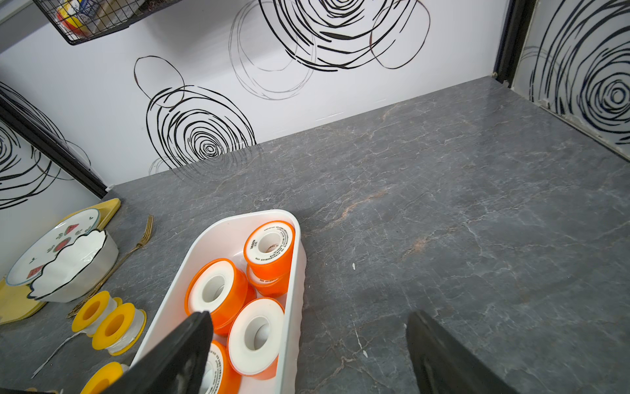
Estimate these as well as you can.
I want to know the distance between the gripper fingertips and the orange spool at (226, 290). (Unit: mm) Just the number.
194
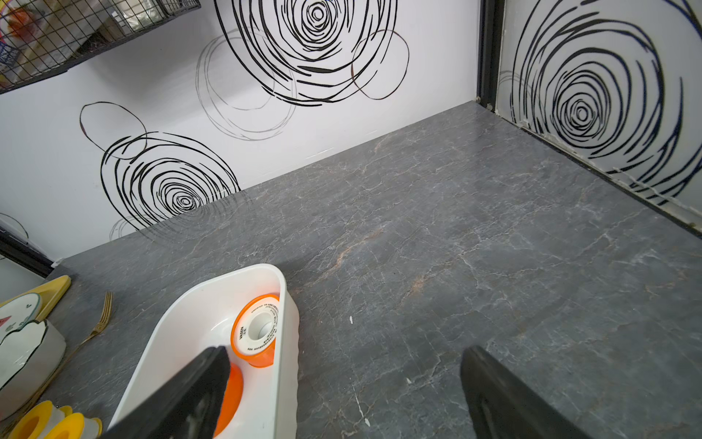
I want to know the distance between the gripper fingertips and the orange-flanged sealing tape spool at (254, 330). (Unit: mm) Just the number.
230
